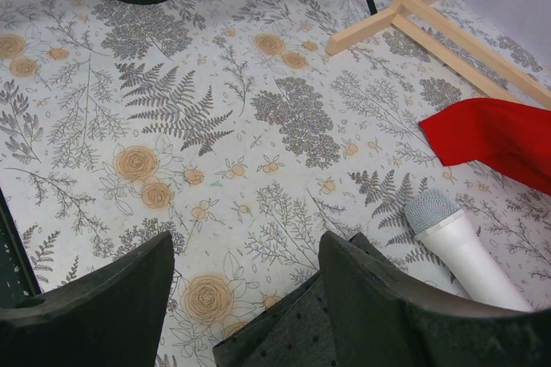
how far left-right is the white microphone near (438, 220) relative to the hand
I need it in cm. Right 16.6 centimetres
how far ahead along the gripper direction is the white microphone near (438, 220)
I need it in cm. Approximately 9.3 centimetres
